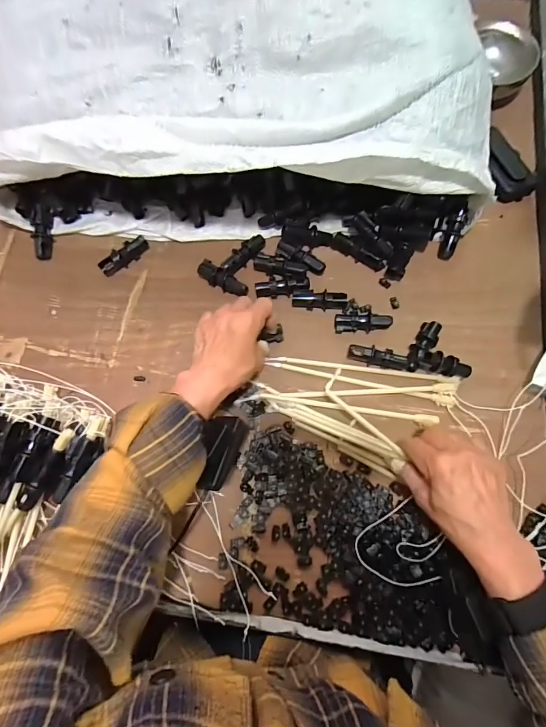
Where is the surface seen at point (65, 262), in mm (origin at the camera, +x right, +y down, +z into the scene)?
(-273, -133, 490)

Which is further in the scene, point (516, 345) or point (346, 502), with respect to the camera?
point (516, 345)

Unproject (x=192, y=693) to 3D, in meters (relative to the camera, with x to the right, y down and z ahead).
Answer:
(-0.047, 0.192, 0.217)

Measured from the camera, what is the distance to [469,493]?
0.32 meters

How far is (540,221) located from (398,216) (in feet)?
0.64

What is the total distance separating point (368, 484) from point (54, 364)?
393 mm

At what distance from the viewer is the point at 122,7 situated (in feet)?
1.31

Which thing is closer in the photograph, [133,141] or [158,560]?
[158,560]

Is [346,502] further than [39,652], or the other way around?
[346,502]

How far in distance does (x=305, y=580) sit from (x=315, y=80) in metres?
0.53

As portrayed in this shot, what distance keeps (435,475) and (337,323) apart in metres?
0.20

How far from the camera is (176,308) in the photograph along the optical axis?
47.5 centimetres

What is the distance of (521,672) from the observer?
27.5cm

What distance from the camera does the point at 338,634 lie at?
1.189 feet

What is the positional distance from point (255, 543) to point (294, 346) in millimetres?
233

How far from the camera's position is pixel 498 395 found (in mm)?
434

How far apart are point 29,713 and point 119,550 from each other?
89mm

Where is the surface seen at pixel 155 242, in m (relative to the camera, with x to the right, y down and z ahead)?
(-0.155, -0.161, 0.493)

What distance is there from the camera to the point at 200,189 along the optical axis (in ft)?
1.54

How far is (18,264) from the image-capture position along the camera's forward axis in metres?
0.49

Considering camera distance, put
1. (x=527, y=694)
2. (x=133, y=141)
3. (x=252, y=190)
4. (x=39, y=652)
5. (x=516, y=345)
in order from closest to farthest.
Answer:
(x=39, y=652) < (x=527, y=694) < (x=133, y=141) < (x=516, y=345) < (x=252, y=190)

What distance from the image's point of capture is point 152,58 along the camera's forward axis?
40.6cm

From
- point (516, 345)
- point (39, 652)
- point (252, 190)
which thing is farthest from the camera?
point (252, 190)
